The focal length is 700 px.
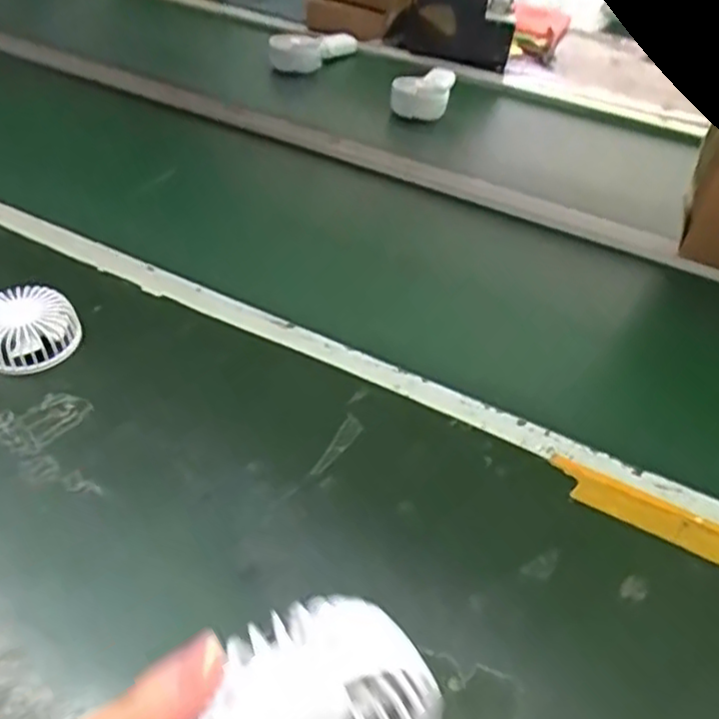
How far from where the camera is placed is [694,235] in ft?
2.663

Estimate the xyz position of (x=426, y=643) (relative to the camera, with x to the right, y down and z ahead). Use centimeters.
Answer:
(4.4, 18.8, 46.7)

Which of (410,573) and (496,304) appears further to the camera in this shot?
(496,304)

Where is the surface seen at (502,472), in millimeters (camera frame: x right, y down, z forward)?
(117, 92, 578)

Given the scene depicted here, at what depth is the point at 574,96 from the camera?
1.154 meters

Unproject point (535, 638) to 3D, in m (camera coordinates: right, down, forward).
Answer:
(0.120, 0.190, 0.481)

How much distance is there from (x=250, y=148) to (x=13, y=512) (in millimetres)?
675

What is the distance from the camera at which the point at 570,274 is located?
1.261m

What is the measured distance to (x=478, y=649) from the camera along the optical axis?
472 mm

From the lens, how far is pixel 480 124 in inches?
45.47

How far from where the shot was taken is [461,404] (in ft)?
2.096

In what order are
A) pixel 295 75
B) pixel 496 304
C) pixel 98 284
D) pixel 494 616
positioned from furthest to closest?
pixel 496 304 → pixel 295 75 → pixel 98 284 → pixel 494 616

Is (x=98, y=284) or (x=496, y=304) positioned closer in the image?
(x=98, y=284)

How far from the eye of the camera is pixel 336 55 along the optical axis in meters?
1.223

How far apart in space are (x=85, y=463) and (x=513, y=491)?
1.103ft

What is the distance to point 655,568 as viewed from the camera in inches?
20.55

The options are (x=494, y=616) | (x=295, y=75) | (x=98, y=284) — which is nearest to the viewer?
(x=494, y=616)

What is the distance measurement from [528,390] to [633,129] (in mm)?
492

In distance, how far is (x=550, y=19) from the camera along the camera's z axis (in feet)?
4.746

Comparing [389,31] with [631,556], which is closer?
[631,556]

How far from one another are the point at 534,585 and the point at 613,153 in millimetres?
941

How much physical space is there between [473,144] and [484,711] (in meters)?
0.941

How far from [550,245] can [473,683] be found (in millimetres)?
925
